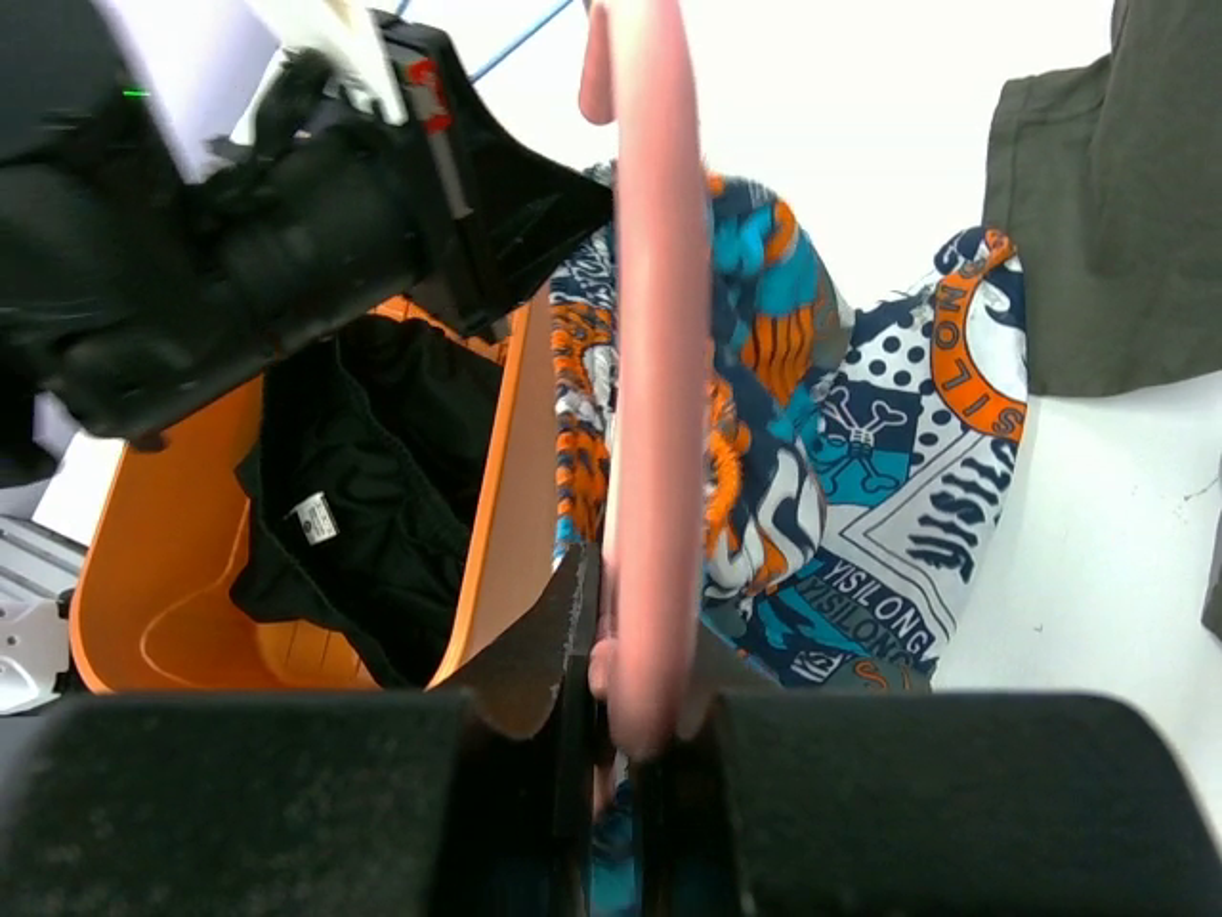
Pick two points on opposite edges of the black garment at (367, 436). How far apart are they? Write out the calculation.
Physical size: about 22.4 cm
Opposite edges: (329, 628), (391, 319)
Apparent size = sqrt((391 - 329)^2 + (628 - 319)^2) = 315 px
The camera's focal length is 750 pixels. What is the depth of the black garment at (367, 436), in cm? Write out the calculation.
Distance from the camera = focal length * physical size / apparent size = 750 * 22.4 / 315 = 53.3 cm
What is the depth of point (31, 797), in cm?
3.1
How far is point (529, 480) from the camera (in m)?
0.440
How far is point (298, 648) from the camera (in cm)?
57.2
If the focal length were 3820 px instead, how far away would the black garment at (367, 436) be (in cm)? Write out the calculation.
Distance from the camera = focal length * physical size / apparent size = 3820 * 22.4 / 315 = 271.6 cm
